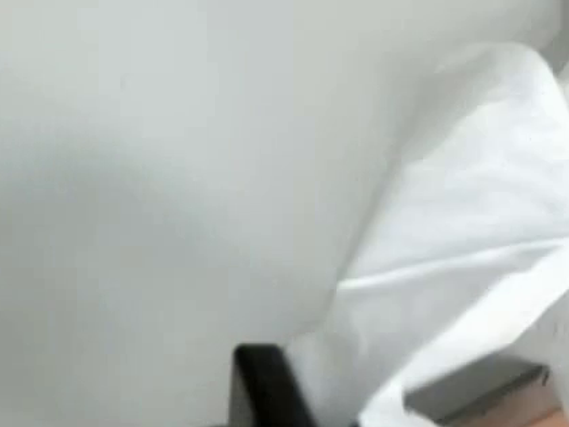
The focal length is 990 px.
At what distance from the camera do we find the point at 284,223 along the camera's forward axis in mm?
537

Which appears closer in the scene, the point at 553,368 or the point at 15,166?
the point at 553,368

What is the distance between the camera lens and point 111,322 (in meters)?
0.558

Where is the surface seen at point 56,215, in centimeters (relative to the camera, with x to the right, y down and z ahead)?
(-13.2, 0.0, 56.4)

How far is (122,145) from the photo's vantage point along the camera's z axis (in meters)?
0.556

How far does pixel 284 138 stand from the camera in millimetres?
537

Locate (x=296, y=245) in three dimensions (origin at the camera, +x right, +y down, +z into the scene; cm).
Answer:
(0.5, 1.7, 53.6)

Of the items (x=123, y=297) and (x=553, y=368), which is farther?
(x=123, y=297)

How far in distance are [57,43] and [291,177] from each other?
15.6 centimetres

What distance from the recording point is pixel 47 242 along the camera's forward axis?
565 mm

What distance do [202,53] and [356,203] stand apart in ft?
0.382

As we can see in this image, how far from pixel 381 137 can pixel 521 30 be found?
8.0cm

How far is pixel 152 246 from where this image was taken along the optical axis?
553 mm

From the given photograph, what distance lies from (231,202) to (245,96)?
0.185 feet

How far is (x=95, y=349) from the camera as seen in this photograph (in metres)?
0.559

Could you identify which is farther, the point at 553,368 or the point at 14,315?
the point at 14,315

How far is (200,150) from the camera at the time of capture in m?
0.547
